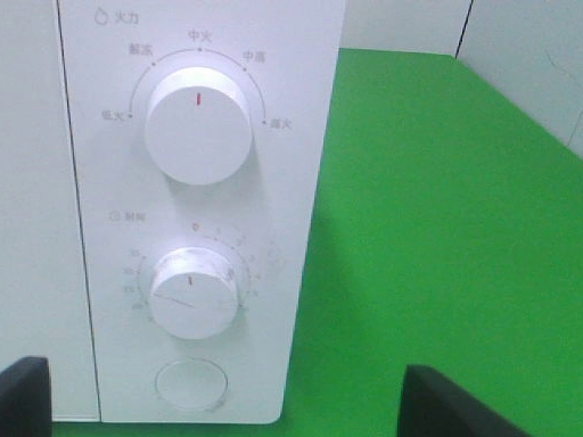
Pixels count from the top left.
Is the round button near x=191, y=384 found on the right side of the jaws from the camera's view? No.
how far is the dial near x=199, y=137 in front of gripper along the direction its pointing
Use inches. ~3.6 in.
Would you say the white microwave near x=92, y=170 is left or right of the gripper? Left.
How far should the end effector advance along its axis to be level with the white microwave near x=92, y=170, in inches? ~4.4 in.
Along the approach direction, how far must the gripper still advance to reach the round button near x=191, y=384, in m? ~0.137 m.
